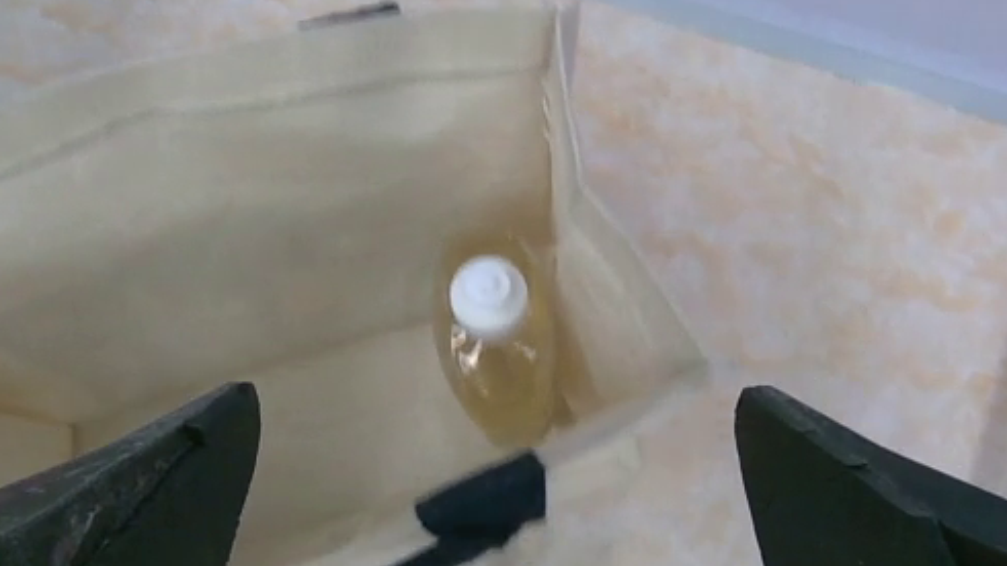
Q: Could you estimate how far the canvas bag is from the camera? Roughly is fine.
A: 13 inches
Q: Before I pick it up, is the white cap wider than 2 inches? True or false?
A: false
